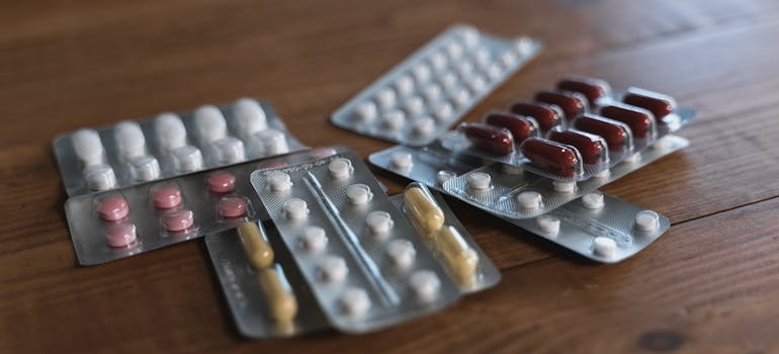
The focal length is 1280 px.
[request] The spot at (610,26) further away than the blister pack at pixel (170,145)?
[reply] Yep.
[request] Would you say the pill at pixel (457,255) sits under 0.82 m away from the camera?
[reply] Yep.
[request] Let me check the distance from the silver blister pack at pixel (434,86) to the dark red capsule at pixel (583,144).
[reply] distance from the silver blister pack at pixel (434,86) to the dark red capsule at pixel (583,144) is roughly 0.107 m
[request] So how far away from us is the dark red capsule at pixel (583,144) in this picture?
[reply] The depth of the dark red capsule at pixel (583,144) is 0.463 m.
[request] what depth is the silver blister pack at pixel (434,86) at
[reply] The silver blister pack at pixel (434,86) sits 0.553 m from the camera.
